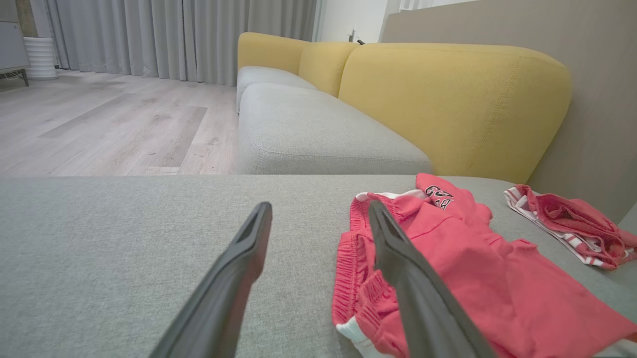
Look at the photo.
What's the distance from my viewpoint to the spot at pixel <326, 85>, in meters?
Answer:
1.70 m
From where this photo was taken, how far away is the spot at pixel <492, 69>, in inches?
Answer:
25 in
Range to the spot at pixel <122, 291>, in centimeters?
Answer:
17 cm
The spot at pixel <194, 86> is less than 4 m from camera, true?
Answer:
Yes
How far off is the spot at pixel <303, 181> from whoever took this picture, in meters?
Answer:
0.38 m
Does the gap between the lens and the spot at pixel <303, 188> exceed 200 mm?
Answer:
Yes
